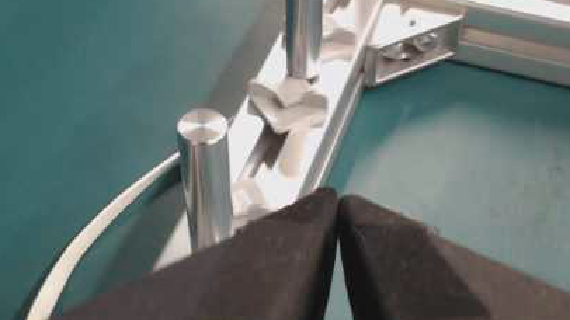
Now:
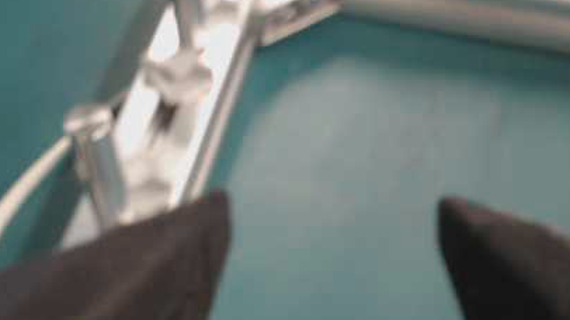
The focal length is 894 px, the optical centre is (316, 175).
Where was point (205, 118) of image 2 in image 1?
[313, 150]
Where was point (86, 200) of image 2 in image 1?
[185, 220]
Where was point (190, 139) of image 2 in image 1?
[296, 170]
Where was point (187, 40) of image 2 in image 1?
[298, 67]
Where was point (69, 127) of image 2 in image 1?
[183, 129]
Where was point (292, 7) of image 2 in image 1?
[405, 46]
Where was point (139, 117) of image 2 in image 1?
[242, 145]
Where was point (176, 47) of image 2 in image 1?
[284, 76]
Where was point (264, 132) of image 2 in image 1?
[370, 175]
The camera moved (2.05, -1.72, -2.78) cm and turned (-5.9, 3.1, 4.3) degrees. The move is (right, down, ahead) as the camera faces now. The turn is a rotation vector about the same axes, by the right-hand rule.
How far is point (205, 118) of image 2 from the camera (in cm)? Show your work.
Same point in image 1: (313, 150)
Lens distortion: small
With the camera's turn undone = (313, 150) rotated by (5.9, -3.1, -4.3) degrees = (259, 59)
Disparity in y = 59 - 118 = -59 px
Pixels from centre = 59 - 175 = -116 px
Depth = (focal length * move down - pixels from centre * move ahead) / disparity = (894 * (-1.72) - (-116) * (-2.78)) / (-59) = (-1537.68 - 322.48) / (-59) = -1860.16 / (-59) = 31.5 cm
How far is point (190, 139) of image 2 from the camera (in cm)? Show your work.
Same point in image 1: (296, 170)
Lens distortion: small
With the camera's turn undone = (296, 170) rotated by (5.9, -3.1, -4.3) degrees = (243, 81)
Disparity in y = 81 - 139 = -58 px
Pixels from centre = 81 - 175 = -94 px
Depth = (focal length * move down - pixels from centre * move ahead) / disparity = (894 * (-1.72) - (-94) * (-2.78)) / (-58) = (-1537.68 - 261.32) / (-58) = -1799 / (-58) = 31.0 cm
